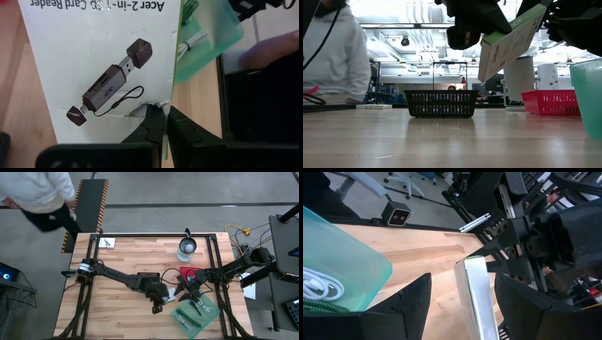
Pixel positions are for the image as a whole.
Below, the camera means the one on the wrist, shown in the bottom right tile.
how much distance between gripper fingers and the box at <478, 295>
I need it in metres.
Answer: 0.015 metres
